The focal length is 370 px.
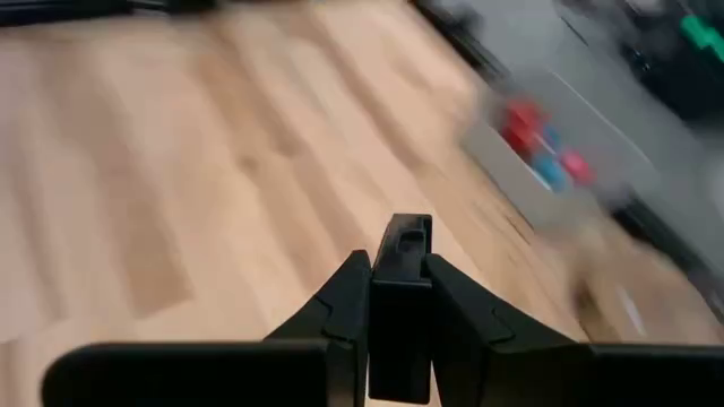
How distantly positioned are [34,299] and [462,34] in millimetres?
651

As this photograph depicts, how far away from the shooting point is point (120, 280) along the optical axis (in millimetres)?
309

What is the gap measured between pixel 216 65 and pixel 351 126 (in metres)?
0.193

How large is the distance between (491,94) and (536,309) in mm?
269

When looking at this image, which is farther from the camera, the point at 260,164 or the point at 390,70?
the point at 390,70

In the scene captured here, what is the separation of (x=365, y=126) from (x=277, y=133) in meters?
0.113

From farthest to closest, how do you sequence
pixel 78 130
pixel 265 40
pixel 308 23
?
pixel 308 23 → pixel 265 40 → pixel 78 130

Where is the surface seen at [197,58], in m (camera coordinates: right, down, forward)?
(-0.213, -0.190, 0.473)

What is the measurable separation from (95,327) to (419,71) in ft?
1.649

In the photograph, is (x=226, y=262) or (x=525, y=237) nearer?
(x=226, y=262)

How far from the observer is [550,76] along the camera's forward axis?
0.483 meters

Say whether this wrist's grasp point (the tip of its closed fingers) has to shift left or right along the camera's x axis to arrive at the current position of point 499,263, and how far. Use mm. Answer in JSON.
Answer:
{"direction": "right", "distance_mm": 141}

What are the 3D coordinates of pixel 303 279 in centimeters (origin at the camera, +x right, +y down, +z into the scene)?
(-5.5, 7.0, 34.5)

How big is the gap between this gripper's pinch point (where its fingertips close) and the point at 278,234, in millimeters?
272

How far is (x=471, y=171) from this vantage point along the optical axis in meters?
0.470

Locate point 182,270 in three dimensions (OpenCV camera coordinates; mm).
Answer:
(-159, 58, 325)

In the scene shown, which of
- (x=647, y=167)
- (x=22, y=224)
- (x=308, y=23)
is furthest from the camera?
(x=308, y=23)

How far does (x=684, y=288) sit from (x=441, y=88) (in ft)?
1.265

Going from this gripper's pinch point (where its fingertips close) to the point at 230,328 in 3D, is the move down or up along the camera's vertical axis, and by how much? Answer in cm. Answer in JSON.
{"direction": "down", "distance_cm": 8.5}

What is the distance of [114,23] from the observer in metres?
0.474

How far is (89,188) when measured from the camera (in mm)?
348

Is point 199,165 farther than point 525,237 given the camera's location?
No

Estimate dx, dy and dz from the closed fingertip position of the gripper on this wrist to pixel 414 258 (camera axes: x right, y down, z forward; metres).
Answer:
(0.004, -0.004, -0.007)

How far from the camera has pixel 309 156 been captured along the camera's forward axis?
0.426 m

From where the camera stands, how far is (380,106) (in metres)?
0.499

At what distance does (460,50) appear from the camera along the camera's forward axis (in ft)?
2.009

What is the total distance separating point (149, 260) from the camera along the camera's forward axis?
32.4 cm
